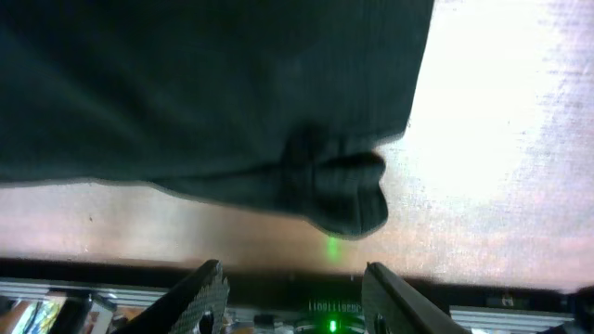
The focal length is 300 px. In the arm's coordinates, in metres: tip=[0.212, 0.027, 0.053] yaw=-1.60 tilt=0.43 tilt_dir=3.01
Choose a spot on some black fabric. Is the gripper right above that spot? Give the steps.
Black fabric: pixel (227, 100)
Spot straight below the gripper: (301, 141)
Offset right in the image ≈ -0.030 m
Offset up in the image ≈ 0.020 m
Image right, in the arm's axes = (cos(yaw), sin(yaw)) = (cos(-1.60), sin(-1.60)) = (-0.029, -1.000)
Image up, in the arm's axes = (-sin(yaw), cos(yaw)) = (1.000, -0.029)
Move = offset right * image right + offset up * image up = -0.030 * (-0.029, -1.000) + 0.020 * (1.000, -0.029) = (0.021, 0.029) m
Target = tip + move = (0.212, 0.027) + (0.021, 0.029) = (0.233, 0.056) m
Length of the move = sqrt(0.021^2 + 0.029^2) = 0.036 m
Lined up (within 0.02 m)? 0.036 >= 0.02, so no
